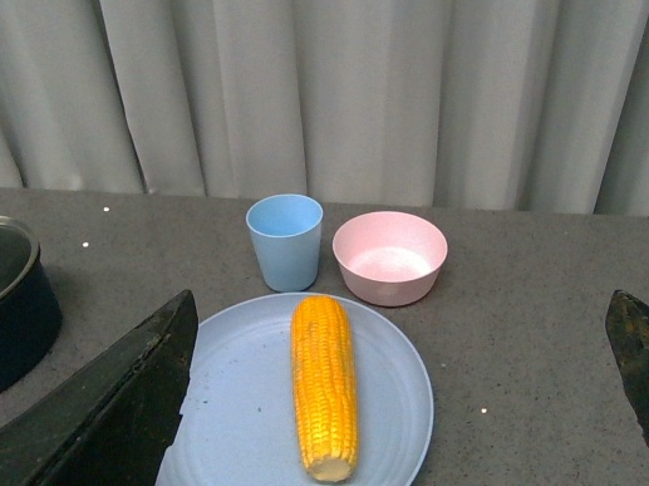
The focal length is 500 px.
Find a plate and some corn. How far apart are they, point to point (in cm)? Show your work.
Plate: pixel (244, 412), depth ≈ 40.4 cm
Corn: pixel (327, 384), depth ≈ 37.4 cm
Gap in the image plane ≈ 7.7 cm
Depth gap = 40.4 - 37.4 = 3.0 cm
Distance = sqrt(gap in the image plane^2 + depth gap^2) = sqrt(7.7^2 + 3.0^2) = 8.3 cm
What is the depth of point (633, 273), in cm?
55.8
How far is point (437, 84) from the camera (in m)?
0.60
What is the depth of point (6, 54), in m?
0.61
